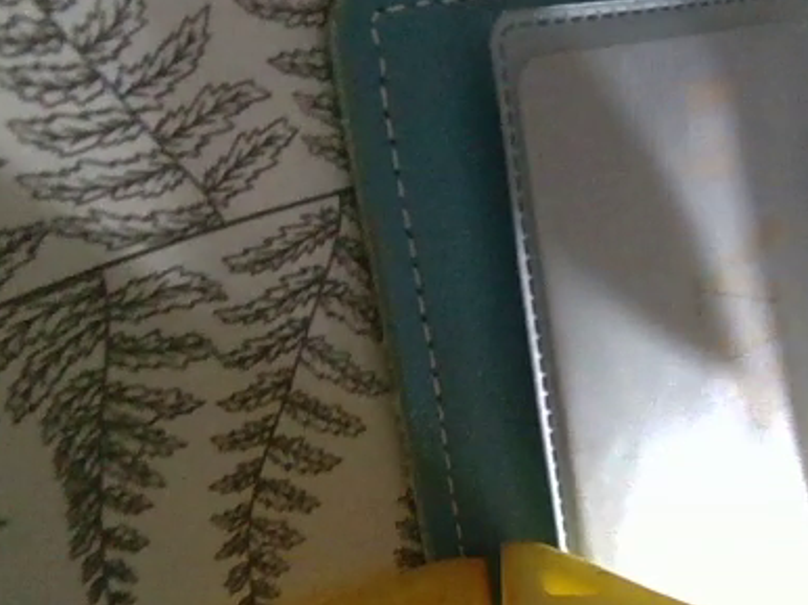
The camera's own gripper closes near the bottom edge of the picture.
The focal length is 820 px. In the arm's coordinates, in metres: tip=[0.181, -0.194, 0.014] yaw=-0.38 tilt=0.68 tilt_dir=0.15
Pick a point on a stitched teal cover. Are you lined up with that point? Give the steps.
Stitched teal cover: at (413, 34)
Spot straight below the gripper: (481, 580)
Gap right in the picture: about -0.008 m
Gap up in the picture: about 0.061 m
Picture right, in the arm's axes = (cos(yaw), sin(yaw)) = (cos(-0.38), sin(-0.38)) = (0.929, -0.371)
Picture up, in the arm's axes = (-sin(yaw), cos(yaw)) = (0.371, 0.929)
Move = gap right * picture right + gap up * picture up = -0.008 * (0.929, -0.371) + 0.061 * (0.371, 0.929) = (0.015, 0.060) m
New position = tip + move = (0.181, -0.194) + (0.015, 0.060) = (0.196, -0.134) m
Length of the move = sqrt(0.015^2 + 0.060^2) = 0.062 m
Lined up (within 0.02 m)? 0.062 >= 0.02, so no
